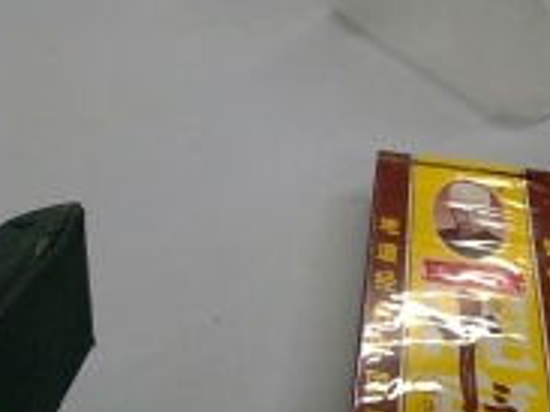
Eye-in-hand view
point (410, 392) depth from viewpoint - 155 mm
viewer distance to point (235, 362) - 191 mm
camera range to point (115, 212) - 232 mm
